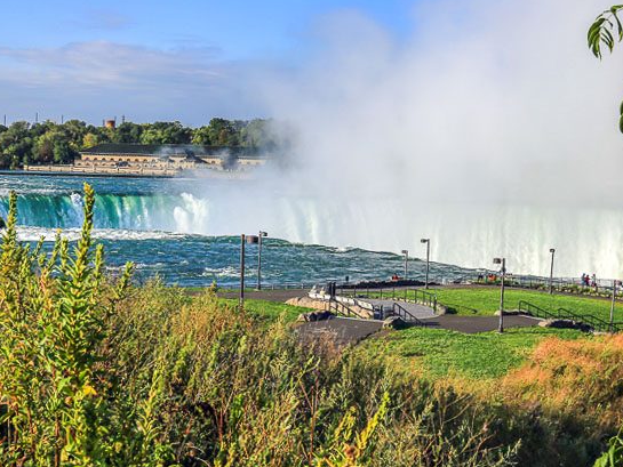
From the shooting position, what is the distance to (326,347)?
36.8 feet

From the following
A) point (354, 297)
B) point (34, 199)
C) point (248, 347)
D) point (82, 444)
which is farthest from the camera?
point (34, 199)

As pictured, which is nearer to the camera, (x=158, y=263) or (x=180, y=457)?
(x=180, y=457)

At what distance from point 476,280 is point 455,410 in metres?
42.2

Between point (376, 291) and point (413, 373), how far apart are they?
30477 mm

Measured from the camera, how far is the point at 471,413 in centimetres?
966

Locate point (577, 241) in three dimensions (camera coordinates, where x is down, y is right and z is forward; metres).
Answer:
(0.70, 22.84, 65.56)

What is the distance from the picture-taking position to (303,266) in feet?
203

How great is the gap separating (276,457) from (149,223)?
3050 inches

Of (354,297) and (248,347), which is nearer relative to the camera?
(248,347)

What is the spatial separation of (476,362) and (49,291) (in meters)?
15.8

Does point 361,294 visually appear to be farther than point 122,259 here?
No

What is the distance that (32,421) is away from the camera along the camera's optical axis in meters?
4.22

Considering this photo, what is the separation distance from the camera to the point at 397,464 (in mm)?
5258

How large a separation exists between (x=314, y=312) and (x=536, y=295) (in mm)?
19262

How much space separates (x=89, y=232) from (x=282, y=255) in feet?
216

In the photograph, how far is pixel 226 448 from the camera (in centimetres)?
528

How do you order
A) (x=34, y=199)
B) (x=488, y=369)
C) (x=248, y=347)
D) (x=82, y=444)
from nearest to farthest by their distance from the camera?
1. (x=82, y=444)
2. (x=248, y=347)
3. (x=488, y=369)
4. (x=34, y=199)

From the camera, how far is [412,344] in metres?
22.2

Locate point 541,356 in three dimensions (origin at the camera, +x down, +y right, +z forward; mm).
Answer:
(2803, 5214, 17396)

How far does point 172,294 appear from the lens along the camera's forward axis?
46.0 feet

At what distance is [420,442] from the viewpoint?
7.02 meters

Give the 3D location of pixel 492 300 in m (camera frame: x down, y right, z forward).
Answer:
(3.47, 9.28, 39.45)
